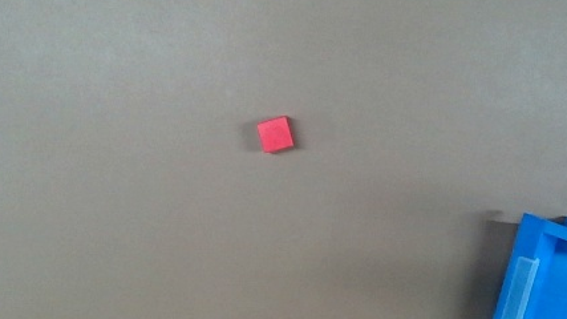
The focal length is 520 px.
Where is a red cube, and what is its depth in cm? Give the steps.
Position in the image: (274, 133)
Edge pixels: (272, 118), (280, 151)
Size in the image = sqrt((280 - 272)^2 + (151 - 118)^2) = 34 px
Physical size ≈ 3.7 cm
Depth = focal length * physical size / size in the image = 520 * 3.7 / 34 = 56.6 cm
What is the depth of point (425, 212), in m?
0.617
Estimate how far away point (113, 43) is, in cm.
58.9
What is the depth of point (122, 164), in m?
0.617
